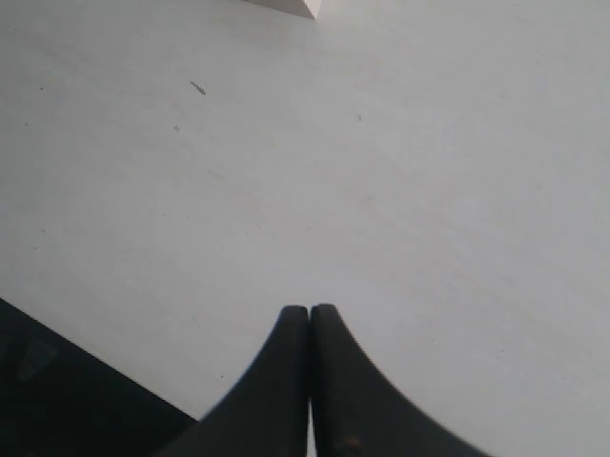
camera-to-point (448,94) distance = 11.4 inches
measured distance point (317,13) to point (165,24) = 4.4 inches
point (165,24) distance to camera = 13.3 inches
